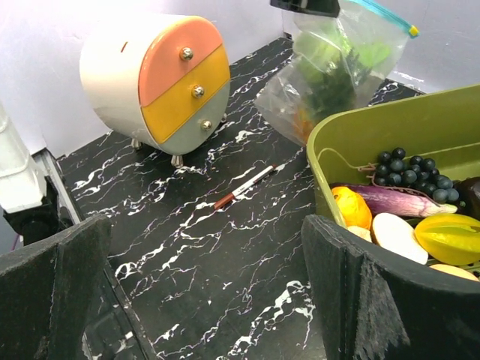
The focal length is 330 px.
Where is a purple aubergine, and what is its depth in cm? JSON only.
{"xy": [393, 202], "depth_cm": 44.8}
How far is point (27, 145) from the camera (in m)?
0.750
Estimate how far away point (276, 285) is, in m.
0.467
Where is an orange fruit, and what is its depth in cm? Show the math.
Location: (352, 208)
Edges: (344, 186), (361, 227)
Size in the image = √((361 − 344)² + (227 − 186)²) = 44 px
True size ≈ 5.7 cm
Depth = focal length × true size / size in the image = 330 × 5.7 / 44 = 42.8 cm
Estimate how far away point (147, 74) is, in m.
0.494
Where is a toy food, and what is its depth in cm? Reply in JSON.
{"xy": [326, 75], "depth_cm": 44.9}
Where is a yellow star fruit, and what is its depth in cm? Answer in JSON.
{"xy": [457, 236], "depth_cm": 39.3}
